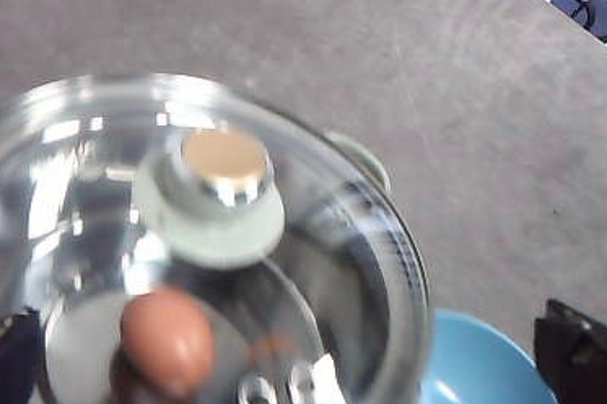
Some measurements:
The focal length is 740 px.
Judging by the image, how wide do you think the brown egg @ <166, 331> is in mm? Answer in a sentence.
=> For the brown egg @ <166, 331>, the width is 43 millimetres.
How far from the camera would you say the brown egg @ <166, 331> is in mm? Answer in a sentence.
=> The distance from the camera to the brown egg @ <166, 331> is 377 millimetres.
